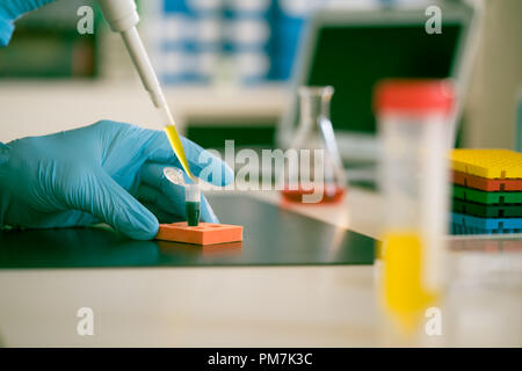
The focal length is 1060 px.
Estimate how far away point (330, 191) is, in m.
0.953
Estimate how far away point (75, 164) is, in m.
0.716
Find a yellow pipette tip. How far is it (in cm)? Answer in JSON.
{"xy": [179, 148], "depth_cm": 70.3}
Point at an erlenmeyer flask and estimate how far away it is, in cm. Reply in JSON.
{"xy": [314, 152], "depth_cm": 95.3}
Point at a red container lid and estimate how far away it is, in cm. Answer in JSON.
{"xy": [414, 96], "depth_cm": 50.4}
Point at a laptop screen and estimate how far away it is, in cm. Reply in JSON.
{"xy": [376, 64], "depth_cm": 142.3}
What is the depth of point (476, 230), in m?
0.705
